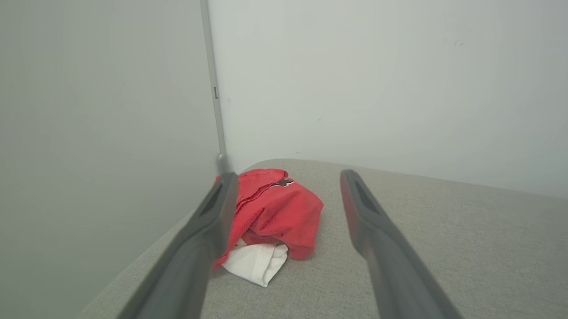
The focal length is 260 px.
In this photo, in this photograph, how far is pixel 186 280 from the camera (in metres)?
0.066

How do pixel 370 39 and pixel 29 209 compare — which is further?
pixel 370 39

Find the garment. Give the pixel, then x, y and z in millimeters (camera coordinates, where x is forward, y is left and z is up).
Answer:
[275, 216], at (304, 10, -67)

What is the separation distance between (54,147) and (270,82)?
522 millimetres

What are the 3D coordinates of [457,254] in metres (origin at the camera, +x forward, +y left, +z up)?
(0.294, -0.208, -0.115)

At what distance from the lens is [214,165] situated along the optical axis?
2.962ft

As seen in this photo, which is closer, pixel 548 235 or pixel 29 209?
pixel 548 235

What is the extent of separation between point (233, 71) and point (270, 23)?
0.610ft

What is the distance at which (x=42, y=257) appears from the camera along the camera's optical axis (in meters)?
0.482

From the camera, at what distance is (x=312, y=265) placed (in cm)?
30.0

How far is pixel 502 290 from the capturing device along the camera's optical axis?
0.807 feet

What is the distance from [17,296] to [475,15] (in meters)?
1.041

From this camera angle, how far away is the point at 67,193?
50.8cm

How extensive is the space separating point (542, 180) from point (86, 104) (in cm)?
102.7

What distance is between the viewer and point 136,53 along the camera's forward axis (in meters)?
0.592

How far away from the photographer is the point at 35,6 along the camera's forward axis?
418mm

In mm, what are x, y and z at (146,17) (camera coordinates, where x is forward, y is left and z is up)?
(599, 314, 326)

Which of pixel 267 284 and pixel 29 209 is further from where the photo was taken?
pixel 29 209
